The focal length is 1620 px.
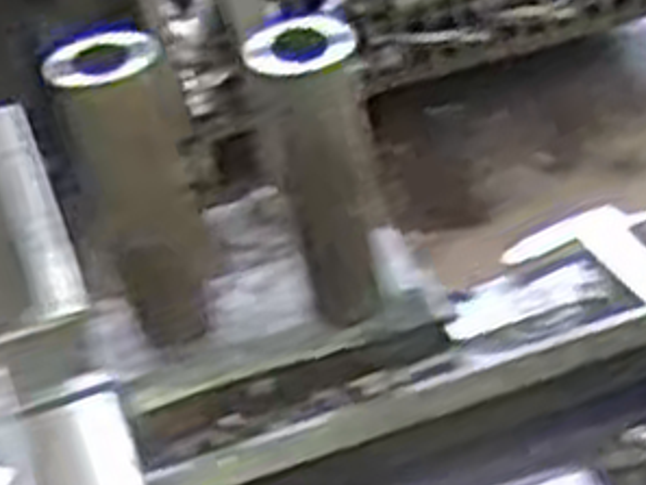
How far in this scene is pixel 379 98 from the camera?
2.424m

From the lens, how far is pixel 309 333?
872 mm

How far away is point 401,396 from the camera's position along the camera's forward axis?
0.876m

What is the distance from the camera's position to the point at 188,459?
0.844m

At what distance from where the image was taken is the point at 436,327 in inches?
34.70

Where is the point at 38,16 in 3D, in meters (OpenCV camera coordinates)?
(-0.430, -0.346, 2.560)

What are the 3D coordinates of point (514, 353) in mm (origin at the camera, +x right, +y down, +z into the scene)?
(104, 61, 879)

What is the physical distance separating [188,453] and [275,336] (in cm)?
8.1

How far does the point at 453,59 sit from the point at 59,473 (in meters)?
1.611

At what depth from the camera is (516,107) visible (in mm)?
2474

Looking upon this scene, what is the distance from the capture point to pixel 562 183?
2397 mm

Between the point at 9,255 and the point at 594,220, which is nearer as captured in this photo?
the point at 9,255

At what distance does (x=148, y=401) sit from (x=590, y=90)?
6.142ft

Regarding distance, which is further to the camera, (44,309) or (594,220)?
(594,220)

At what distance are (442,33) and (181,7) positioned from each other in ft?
1.225

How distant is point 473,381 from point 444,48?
1.536 m

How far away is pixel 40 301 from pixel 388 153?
1.632 metres

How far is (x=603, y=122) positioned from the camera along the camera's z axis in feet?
8.607

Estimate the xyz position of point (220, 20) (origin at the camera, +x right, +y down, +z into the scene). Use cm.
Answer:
(-13.9, -30.8, 228.5)

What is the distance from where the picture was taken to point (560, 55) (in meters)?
2.550
